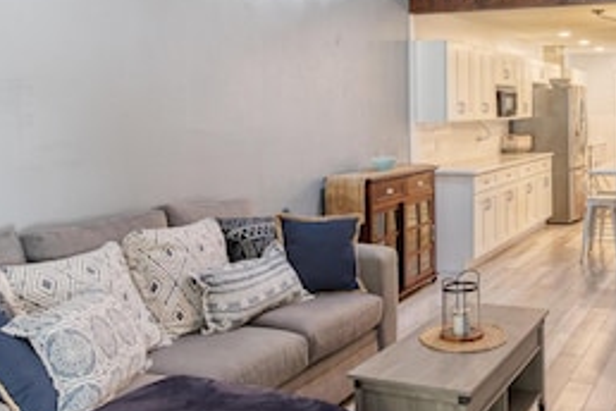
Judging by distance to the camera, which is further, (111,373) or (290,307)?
(290,307)

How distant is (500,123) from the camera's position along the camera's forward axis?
8.02 m

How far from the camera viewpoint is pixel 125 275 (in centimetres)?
323

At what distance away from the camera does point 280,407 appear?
235 centimetres

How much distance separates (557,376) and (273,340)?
161 cm

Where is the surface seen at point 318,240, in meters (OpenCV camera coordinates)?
(0.09, 0.17, 3.91)

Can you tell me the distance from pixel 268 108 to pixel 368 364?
7.51ft

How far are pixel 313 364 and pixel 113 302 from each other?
1032 millimetres

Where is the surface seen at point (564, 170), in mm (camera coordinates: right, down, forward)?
(3122, -398, 8084)

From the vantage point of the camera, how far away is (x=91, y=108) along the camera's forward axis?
3.63 meters

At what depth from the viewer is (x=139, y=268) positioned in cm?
336

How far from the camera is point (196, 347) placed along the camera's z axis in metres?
3.15

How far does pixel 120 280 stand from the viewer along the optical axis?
125 inches

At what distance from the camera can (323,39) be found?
16.9 feet

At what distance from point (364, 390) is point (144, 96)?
1985mm

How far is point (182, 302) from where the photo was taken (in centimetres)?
339

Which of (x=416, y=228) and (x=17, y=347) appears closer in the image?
(x=17, y=347)

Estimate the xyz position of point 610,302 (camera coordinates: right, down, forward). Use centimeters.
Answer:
(225, 74, 497)

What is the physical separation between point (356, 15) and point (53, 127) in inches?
108

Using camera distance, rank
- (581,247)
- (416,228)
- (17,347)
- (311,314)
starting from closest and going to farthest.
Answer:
(17,347), (311,314), (416,228), (581,247)

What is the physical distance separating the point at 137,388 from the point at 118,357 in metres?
0.12

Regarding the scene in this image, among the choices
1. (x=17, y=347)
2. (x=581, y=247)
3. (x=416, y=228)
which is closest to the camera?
(x=17, y=347)
